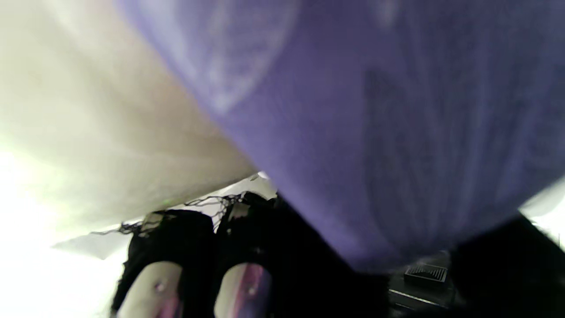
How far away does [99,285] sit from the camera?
22.33 inches

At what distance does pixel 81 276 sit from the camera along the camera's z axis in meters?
0.534

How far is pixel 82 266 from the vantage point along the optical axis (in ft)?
1.750

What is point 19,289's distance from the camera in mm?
440
